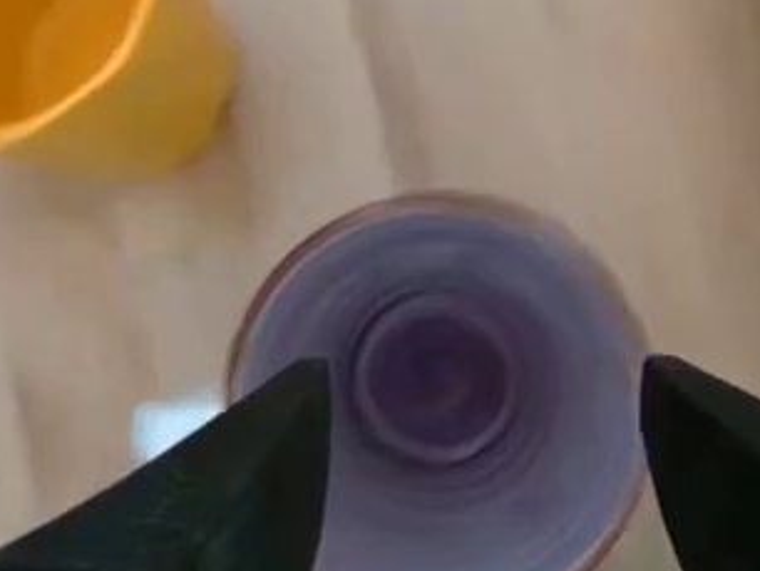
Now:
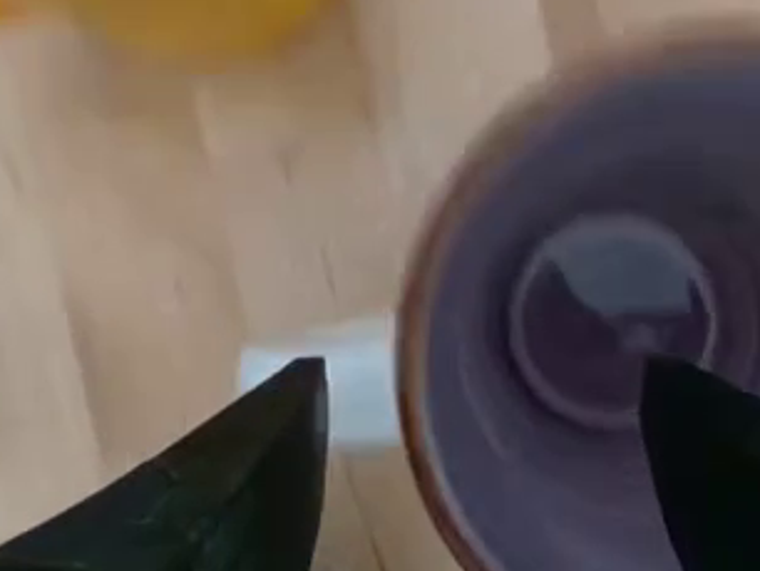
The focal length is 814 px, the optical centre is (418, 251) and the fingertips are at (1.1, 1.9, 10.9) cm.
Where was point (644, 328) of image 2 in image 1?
[459, 386]
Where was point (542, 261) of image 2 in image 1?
[379, 333]
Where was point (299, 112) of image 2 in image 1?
[195, 219]
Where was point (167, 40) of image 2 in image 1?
[94, 169]
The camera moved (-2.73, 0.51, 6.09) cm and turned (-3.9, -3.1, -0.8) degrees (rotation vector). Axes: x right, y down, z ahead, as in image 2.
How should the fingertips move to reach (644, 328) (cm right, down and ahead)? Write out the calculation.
In image 1: (459, 386)
Lens distortion: small
Without the rotation = (459, 386) rotated by (3.9, 3.1, 0.8) degrees = (501, 331)
Shift in x = 501 - 644 = -143 px
Pixels from centre = 501 - 418 = 83 px
Depth = (focal length · move right - pixels from centre · move ahead) / shift = (814 · (-2.73) - 83 · 6.09) / (-143) = (-2222.22 - 505.47) / (-143) = -2727.69 / (-143) = 19.1 cm
Right of the camera = (x - centre x) · depth / focal length = (644 - 418) · 19.1 / 814 = 5.3 cm
Down from the camera = (y - centre y) · depth / focal length = (328 - 251) · 19.1 / 814 = 1.8 cm
Offset = (right, down, depth) - fingertips = (5.3, 1.8, 19.1) - (1.1, 1.9, 10.9) = (4.2, -0.1, 8.2) cm
Between the fingers? no
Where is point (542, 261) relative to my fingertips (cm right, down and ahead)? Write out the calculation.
In image 1: (379, 333)
Lens distortion: small
Without the rotation = (379, 333) rotated by (3.9, 3.1, 0.8) degrees = (422, 277)
Shift in x = 422 - 542 = -120 px
Pixels from centre = 422 - 418 = 4 px
Depth = (focal length · move right - pixels from centre · move ahead) / shift = (814 · (-2.73) - 4 · 6.09) / (-120) = (-2222.22 - 24.36) / (-120) = -2246.58 / (-120) = 18.7 cm
Right of the camera = (x - centre x) · depth / focal length = (542 - 418) · 18.7 / 814 = 2.8 cm
Down from the camera = (y - centre y) · depth / focal length = (261 - 251) · 18.7 / 814 = 0.2 cm
Offset = (right, down, depth) - fingertips = (2.8, 0.2, 18.7) - (1.1, 1.9, 10.9) = (1.7, -1.7, 7.8) cm
Between the fingers? no
